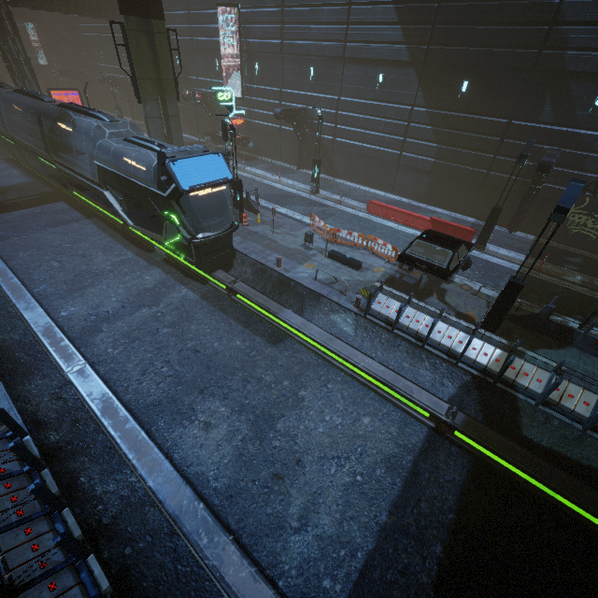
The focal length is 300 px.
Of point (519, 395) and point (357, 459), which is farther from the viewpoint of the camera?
point (519, 395)

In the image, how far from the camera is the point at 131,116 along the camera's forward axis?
41469mm

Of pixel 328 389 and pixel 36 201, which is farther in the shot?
pixel 36 201

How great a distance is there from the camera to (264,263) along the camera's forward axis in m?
14.6

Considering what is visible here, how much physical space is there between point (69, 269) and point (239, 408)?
1220 centimetres

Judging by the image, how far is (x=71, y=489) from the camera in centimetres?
698

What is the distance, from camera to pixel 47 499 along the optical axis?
593cm

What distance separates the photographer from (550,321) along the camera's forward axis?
11.5 meters

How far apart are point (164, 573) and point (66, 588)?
182 cm

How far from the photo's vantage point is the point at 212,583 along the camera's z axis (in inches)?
253

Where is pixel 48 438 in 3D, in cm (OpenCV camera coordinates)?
(-667, 371, 795)

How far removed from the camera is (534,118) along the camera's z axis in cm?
1692

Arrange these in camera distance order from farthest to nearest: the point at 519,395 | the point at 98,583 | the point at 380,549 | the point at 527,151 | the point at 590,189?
the point at 590,189 > the point at 527,151 > the point at 519,395 > the point at 380,549 > the point at 98,583

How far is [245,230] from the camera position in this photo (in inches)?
684

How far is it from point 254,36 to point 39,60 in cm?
5506

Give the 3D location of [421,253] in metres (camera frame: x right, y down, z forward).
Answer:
(5.09, -1.88, 12.39)

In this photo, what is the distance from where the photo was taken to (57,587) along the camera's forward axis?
5.16 metres

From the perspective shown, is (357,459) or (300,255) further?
(300,255)

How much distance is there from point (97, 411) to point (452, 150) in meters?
23.6

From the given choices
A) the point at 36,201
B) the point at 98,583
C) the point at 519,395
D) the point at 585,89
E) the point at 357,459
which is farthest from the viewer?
the point at 36,201

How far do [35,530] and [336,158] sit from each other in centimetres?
2725

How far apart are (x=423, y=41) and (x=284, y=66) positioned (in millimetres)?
11675

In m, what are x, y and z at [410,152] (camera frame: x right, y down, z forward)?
(8.10, -10.61, 21.70)
